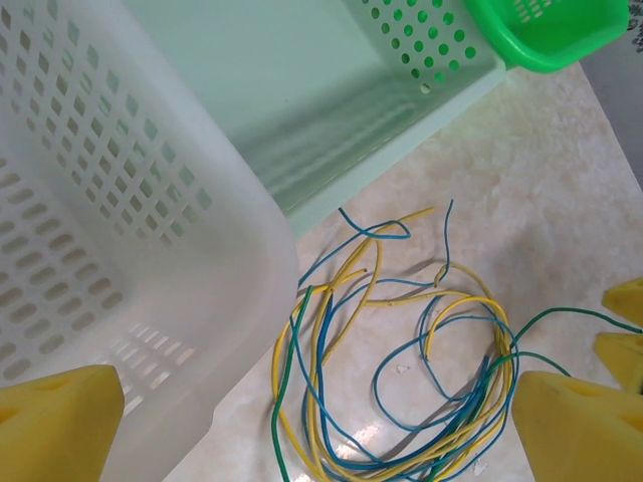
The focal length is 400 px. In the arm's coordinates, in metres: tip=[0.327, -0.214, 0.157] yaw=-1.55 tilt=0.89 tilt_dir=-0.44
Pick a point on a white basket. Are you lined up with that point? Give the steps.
White basket: pixel (148, 261)
Spot straight below the gripper: (189, 379)
Error right in the picture: about -0.030 m
Error up in the picture: about 0.056 m
Picture right, in the arm's axes = (cos(yaw), sin(yaw)) = (cos(-1.55), sin(-1.55)) = (0.021, -1.000)
Picture up, in the arm's axes = (-sin(yaw), cos(yaw)) = (1.000, 0.021)
Move = error right * picture right + error up * picture up = -0.030 * (0.021, -1.000) + 0.056 * (1.000, 0.021) = (0.055, 0.031) m
Goal = tip + move = (0.327, -0.214) + (0.055, 0.031) = (0.382, -0.183) m
Length of the move = sqrt(0.055^2 + 0.031^2) = 0.063 m
Lined up (within 0.02 m)? 0.063 >= 0.02, so no
